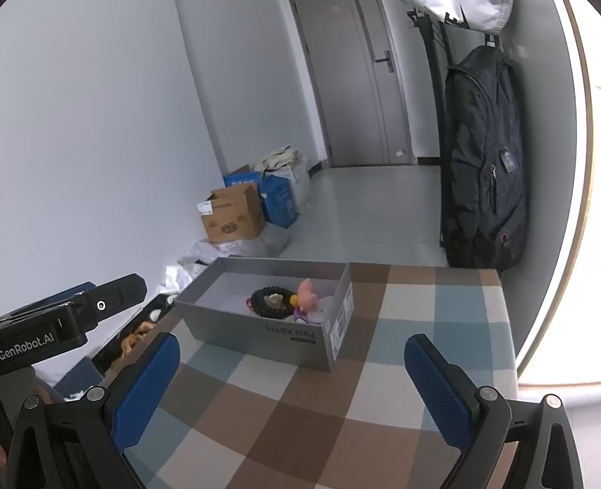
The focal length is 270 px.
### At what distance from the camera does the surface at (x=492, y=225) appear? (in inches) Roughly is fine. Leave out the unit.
15

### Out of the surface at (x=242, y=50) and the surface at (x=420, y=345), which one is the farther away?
surface at (x=242, y=50)

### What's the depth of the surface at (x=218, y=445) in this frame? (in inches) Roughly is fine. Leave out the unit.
7

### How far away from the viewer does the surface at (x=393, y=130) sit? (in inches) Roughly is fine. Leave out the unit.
85

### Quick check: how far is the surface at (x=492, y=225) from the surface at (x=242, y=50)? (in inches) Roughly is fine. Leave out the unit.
72

